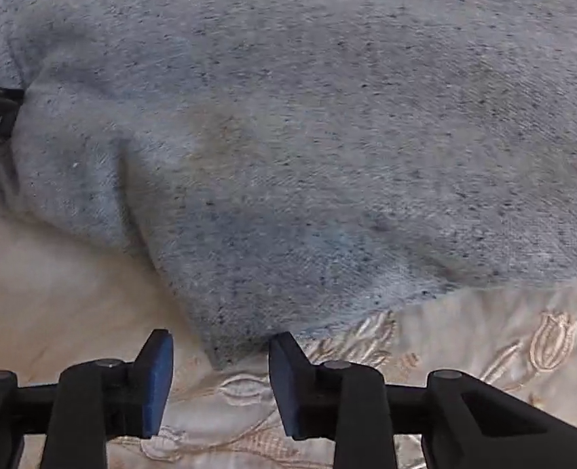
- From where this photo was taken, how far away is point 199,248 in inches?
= 6.3
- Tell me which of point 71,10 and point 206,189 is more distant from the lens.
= point 71,10
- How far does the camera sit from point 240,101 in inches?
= 6.7
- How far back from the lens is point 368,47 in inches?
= 6.3
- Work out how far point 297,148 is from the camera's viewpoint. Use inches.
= 6.2
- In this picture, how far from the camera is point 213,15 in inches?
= 7.1
